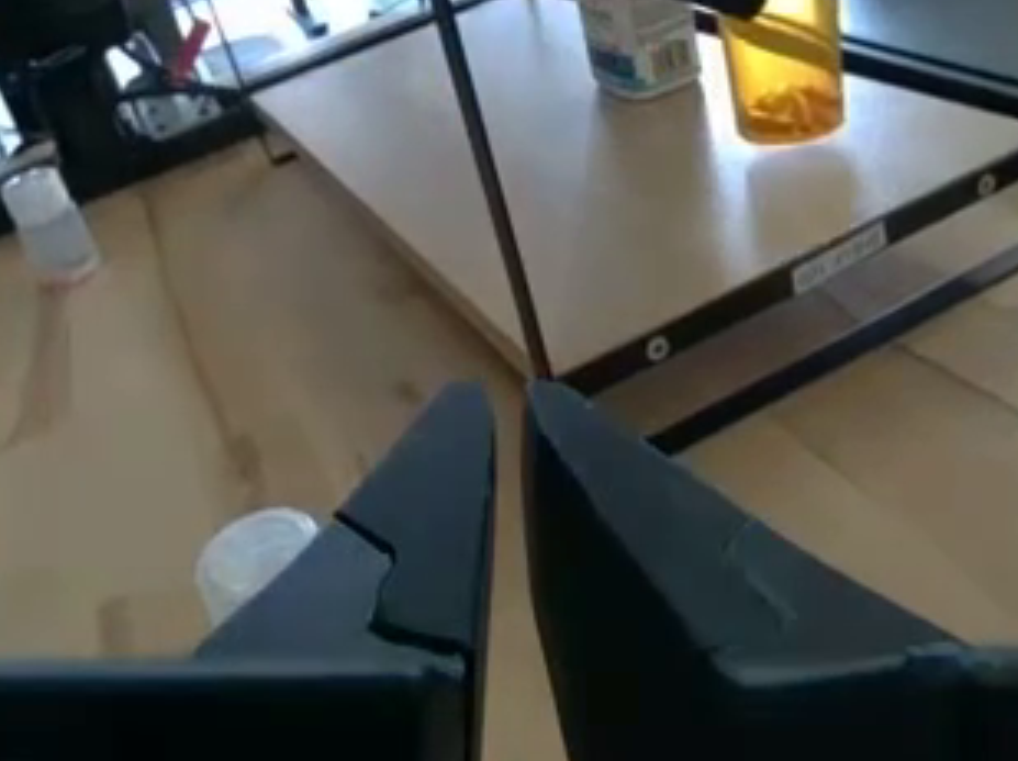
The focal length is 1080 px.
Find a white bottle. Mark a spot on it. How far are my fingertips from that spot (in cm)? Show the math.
Where the fingertips would meet: at (533, 449), depth ≈ 10.9 cm
White bottle: at (634, 34), depth ≈ 44.2 cm
Ahead = object depth - fingertip depth = 44.2 - 10.9 = 33.3 cm
Right of the fingertips ≈ 7.3 cm
Down from the fingertips ≈ -11.3 cm
Straight-line distance = sqrt(ahead^2 + right^2 + down^2) = sqrt(33.3^2 + 7.3^2 + (-11.3)^2) = 35.9 cm
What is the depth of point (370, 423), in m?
0.393
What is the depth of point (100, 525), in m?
0.387
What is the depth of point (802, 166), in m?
0.365
